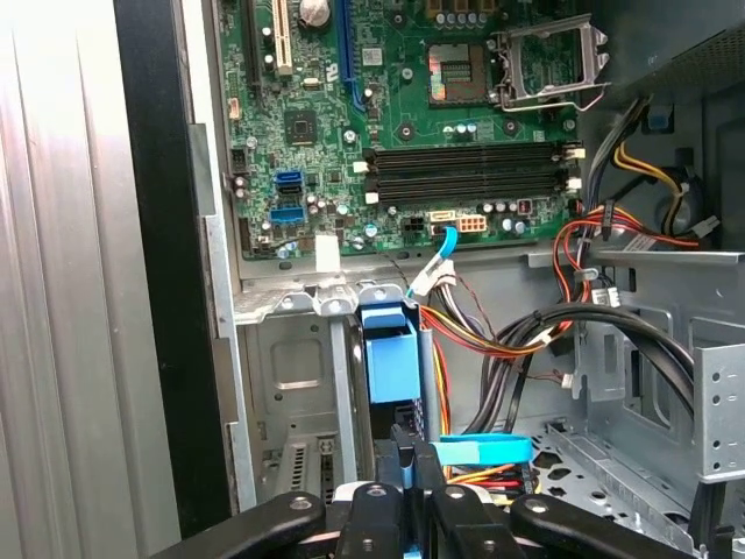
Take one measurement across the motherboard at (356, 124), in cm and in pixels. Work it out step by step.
True size ≈ 24.7 cm
Endpoints: (228, 130), (576, 115)
Size in the image = √((576 − 228)² + (130 − 115)²) = 348 px
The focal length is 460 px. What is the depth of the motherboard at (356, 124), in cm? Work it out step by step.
Distance from the camera = focal length × true size ÷ size in the image = 460 × 24.7 ÷ 348 = 32.6 cm
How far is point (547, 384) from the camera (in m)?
0.36
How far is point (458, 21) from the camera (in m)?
0.32
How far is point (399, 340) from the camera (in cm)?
18.7
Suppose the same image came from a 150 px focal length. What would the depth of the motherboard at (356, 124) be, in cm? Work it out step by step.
Distance from the camera = focal length × true size ÷ size in the image = 150 × 24.7 ÷ 348 = 10.6 cm
